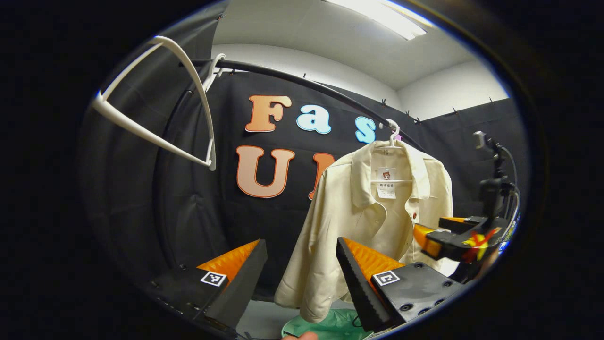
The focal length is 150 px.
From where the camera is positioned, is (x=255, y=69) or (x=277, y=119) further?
(x=277, y=119)

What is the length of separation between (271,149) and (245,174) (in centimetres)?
21.5

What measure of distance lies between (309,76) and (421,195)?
65.98 inches

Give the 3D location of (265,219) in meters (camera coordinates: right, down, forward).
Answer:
(-0.200, 0.297, 0.780)

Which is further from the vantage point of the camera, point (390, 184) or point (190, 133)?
point (190, 133)

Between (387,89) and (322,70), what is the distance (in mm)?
1214

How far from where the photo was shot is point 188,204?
650 millimetres

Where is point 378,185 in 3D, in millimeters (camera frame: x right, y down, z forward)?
(201, 40, 359)

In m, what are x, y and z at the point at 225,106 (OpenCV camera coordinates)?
(-0.501, -0.492, 0.813)

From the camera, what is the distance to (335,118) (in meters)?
0.946

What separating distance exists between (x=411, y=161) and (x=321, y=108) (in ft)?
2.597

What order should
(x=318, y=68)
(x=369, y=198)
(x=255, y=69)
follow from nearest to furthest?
(x=255, y=69) < (x=369, y=198) < (x=318, y=68)

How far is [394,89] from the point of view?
195.2 centimetres

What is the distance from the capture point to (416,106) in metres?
1.681

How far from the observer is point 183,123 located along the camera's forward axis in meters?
0.619

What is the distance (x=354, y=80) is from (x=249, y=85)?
57.89 inches

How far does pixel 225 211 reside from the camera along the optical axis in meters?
0.756

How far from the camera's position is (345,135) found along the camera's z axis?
939 millimetres

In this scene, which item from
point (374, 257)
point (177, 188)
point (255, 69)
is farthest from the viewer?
point (177, 188)

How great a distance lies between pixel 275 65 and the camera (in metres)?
1.207

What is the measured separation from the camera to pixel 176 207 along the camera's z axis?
580 millimetres

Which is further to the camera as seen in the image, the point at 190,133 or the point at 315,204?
the point at 190,133

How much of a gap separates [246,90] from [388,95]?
7.003ft
